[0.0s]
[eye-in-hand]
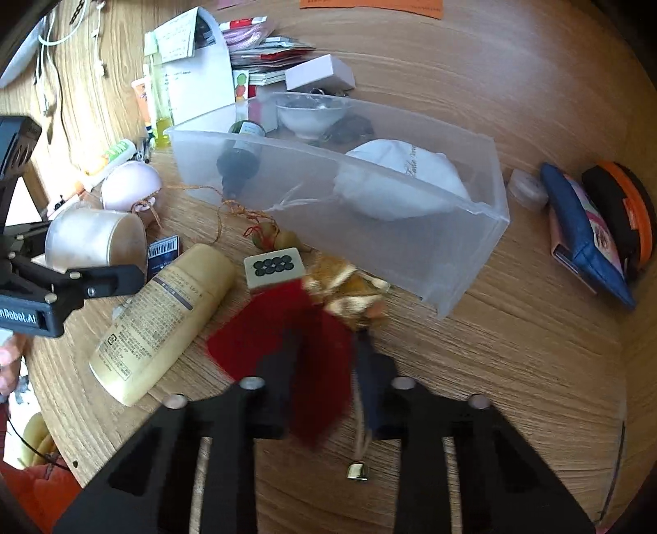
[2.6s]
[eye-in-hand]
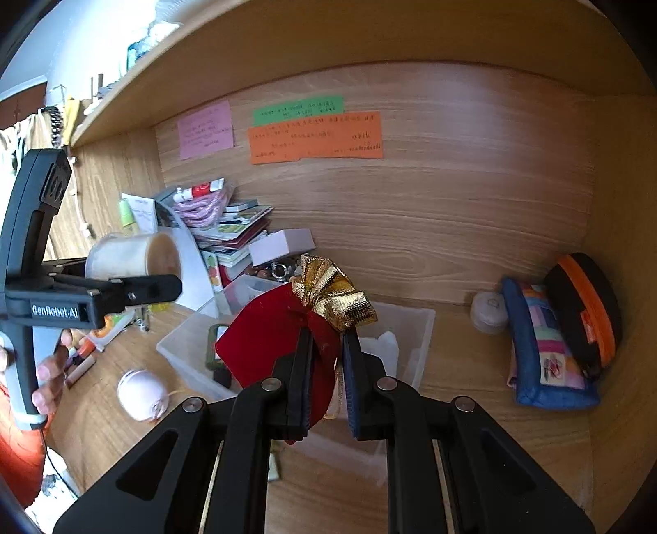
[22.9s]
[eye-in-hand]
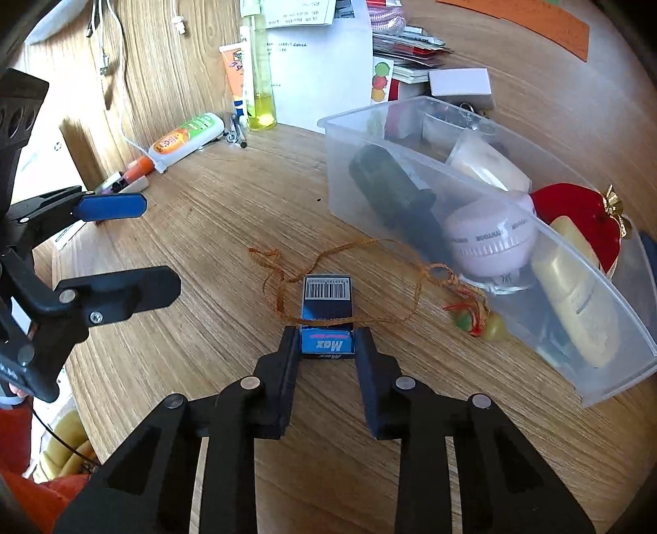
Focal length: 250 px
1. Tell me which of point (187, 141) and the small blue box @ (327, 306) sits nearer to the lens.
The small blue box @ (327, 306).
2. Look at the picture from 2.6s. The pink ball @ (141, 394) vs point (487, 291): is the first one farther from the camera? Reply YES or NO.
NO.
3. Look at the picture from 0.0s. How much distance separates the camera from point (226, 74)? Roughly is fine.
24 cm.
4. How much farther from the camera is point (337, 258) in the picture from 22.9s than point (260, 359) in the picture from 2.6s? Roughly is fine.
5 cm.
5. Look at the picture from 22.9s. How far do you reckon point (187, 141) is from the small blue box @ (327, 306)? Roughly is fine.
29 cm.
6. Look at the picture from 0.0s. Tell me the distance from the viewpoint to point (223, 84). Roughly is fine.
25 cm.
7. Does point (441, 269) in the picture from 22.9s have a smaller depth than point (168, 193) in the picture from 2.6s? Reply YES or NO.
YES.
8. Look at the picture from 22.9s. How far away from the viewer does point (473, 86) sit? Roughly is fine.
18 cm.
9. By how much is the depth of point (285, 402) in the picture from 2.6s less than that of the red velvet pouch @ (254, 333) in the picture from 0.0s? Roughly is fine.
5 cm.
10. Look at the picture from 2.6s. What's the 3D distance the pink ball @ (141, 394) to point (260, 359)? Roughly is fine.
20 cm.
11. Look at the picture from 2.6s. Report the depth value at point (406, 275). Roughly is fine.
37 cm.
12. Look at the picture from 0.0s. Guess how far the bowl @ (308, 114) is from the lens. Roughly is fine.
26 cm.
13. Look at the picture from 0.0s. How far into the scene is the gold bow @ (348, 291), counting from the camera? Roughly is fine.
12 cm.
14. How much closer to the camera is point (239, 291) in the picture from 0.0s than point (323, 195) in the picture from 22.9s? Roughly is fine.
6 cm.
